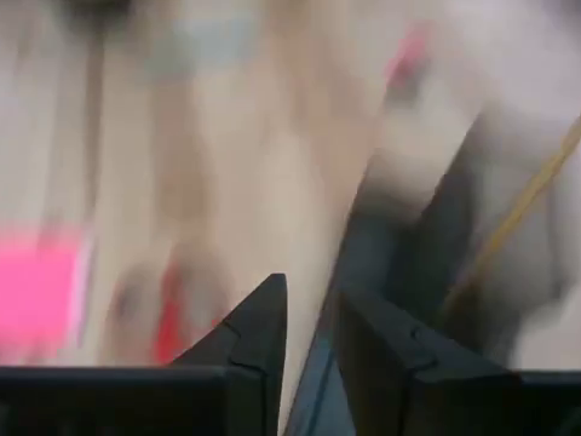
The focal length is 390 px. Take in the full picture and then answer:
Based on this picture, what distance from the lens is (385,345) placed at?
0.068 metres

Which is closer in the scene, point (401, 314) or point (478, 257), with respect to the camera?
point (401, 314)

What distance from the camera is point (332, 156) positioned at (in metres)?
0.357

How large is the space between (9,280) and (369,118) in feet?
1.085

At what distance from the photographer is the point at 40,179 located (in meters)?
0.318

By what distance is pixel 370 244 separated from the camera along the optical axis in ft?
1.019

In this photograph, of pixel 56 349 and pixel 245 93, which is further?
pixel 245 93

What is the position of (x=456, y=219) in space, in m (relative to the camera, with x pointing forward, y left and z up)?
(0.331, -0.137, -0.002)

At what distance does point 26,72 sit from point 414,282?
1.393 ft

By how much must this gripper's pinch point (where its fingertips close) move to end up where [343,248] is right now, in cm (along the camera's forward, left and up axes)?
(19.6, -3.5, -0.4)

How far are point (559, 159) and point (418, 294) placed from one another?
212mm

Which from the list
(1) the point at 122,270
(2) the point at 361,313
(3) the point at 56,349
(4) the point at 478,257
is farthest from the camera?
(4) the point at 478,257

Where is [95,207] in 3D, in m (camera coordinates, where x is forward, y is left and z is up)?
(0.308, 0.158, 0.008)

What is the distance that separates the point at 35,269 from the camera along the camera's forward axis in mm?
264

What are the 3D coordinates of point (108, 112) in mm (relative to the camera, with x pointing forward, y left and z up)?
(365, 174, 101)

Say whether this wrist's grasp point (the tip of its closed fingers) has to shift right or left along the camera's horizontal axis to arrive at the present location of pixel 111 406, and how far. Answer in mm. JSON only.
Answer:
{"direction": "left", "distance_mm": 22}

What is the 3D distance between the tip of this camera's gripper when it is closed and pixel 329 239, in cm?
20.3

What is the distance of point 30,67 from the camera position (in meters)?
0.391

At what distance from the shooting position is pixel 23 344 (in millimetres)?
238

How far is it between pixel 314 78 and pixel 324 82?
13 millimetres

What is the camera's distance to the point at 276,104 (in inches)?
15.27

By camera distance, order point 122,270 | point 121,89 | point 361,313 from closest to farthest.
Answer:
point 361,313 < point 122,270 < point 121,89

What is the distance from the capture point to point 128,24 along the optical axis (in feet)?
1.444

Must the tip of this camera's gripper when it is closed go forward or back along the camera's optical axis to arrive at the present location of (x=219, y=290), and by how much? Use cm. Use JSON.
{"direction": "forward", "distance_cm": 17.0}

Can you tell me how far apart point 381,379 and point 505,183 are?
1.116 ft

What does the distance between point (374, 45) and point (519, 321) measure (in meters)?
0.325

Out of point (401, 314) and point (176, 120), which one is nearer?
point (401, 314)
